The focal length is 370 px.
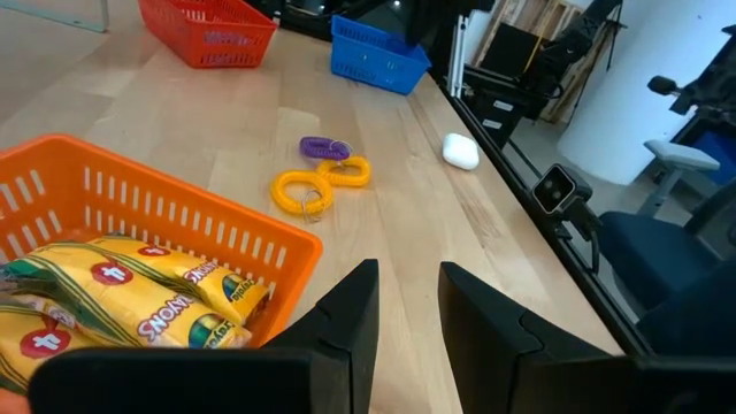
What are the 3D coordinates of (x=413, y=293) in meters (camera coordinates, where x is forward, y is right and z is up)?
(0.278, 0.032, -0.062)

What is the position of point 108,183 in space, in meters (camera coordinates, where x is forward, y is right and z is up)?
(0.219, -0.156, 0.017)

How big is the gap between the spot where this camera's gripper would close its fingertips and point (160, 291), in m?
0.132

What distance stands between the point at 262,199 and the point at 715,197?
1.595 meters

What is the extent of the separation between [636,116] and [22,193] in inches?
129.85

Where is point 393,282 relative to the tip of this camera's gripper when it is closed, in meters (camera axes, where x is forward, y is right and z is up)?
(0.171, 0.007, -0.034)

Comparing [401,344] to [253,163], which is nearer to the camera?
[401,344]

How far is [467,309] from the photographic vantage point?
0.263 feet

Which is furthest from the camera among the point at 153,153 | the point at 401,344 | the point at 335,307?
the point at 153,153

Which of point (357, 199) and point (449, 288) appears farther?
point (357, 199)

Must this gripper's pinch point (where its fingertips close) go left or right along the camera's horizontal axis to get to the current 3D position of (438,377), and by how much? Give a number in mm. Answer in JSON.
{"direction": "right", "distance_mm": 32}

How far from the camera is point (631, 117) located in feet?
8.763

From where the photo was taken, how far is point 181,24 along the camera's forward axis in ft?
1.470

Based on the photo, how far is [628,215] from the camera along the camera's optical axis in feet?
4.252

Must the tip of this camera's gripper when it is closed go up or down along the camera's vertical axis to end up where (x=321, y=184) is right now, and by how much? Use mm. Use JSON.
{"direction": "up", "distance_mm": 43}

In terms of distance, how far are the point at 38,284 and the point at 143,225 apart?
0.069m

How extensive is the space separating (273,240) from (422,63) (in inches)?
18.65

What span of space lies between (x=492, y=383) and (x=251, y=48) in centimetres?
53.9

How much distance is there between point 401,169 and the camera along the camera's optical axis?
1.376ft

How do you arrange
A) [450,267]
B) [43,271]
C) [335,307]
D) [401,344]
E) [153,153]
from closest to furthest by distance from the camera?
[335,307]
[450,267]
[43,271]
[401,344]
[153,153]

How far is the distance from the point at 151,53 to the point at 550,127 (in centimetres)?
361.7

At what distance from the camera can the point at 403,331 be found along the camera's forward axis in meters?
0.248

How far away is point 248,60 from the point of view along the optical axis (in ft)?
1.701

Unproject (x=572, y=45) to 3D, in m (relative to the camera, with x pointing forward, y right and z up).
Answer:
(0.774, 0.422, 0.349)

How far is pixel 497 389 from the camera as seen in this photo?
6.7 centimetres

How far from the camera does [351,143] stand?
434 mm

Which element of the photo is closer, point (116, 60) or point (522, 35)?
point (116, 60)
